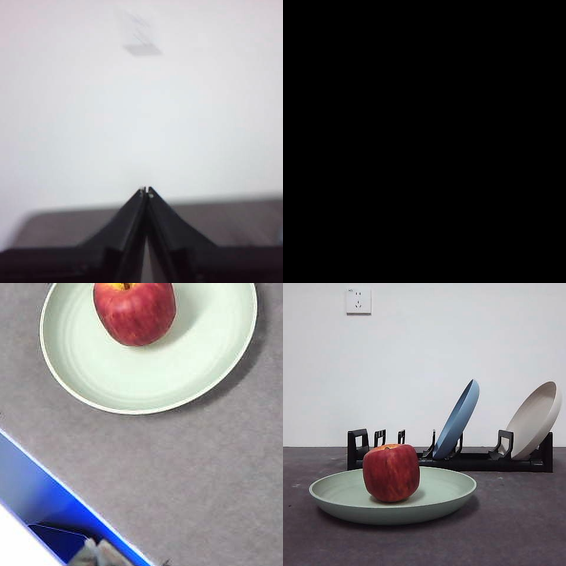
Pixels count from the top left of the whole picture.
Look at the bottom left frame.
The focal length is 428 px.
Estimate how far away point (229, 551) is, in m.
0.350
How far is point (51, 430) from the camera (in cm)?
41.6
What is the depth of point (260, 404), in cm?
37.7
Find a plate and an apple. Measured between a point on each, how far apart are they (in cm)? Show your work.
Plate: pixel (204, 351), depth ≈ 39.7 cm
Apple: pixel (134, 298), depth ≈ 35.8 cm
Gap across the image ≈ 7.5 cm
Depth gap = 39.7 − 35.8 = 3.9 cm
Total distance = √(gap across the image² + depth gap²) = √(7.5² + 3.9²) = 8.5 cm
